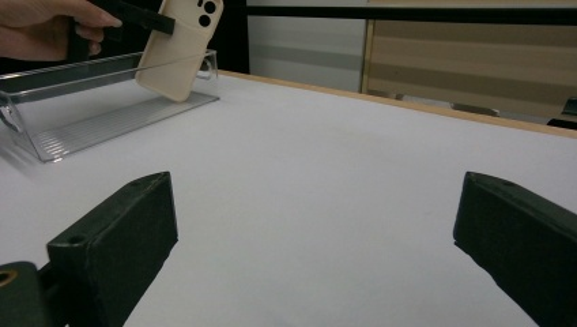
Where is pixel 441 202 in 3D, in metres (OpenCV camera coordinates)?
(0.123, 0.031, 0.237)

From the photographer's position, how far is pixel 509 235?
0.078 m

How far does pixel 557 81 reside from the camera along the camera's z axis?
3.606 feet

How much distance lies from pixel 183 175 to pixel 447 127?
12.24 inches

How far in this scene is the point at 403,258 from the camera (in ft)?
0.616

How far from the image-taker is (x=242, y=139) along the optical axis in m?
0.347

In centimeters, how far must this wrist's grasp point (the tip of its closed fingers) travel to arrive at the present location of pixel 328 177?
16.2

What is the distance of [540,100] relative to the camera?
3.789ft

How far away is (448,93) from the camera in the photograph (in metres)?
1.341

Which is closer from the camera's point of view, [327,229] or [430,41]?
[327,229]

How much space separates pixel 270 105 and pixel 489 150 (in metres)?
0.287

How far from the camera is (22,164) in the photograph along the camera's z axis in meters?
0.304

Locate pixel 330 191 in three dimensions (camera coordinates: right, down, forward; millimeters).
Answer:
(36, 24, 253)

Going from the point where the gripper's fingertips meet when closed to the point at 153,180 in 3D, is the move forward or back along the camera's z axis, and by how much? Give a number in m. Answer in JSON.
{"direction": "back", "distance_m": 0.031}

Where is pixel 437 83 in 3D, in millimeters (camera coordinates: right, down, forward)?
(683, -362, 1345)

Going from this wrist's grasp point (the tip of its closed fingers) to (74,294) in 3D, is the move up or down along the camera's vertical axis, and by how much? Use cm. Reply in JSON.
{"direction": "down", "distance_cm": 1.9}

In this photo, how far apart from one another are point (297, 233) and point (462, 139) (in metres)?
0.237

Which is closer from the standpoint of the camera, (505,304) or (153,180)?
(153,180)

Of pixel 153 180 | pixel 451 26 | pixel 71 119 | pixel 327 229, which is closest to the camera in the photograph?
pixel 153 180

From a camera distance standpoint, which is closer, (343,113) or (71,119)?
(71,119)

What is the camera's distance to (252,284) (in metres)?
0.175

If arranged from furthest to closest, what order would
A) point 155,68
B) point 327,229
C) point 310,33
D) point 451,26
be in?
1. point 310,33
2. point 451,26
3. point 155,68
4. point 327,229

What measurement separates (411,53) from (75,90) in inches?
53.86

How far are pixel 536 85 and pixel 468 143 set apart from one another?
3.794 feet

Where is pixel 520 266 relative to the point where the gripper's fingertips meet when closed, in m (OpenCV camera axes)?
(0.051, 0.020, -0.037)

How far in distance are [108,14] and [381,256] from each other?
41.6cm

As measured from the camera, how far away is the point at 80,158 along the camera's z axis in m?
0.313
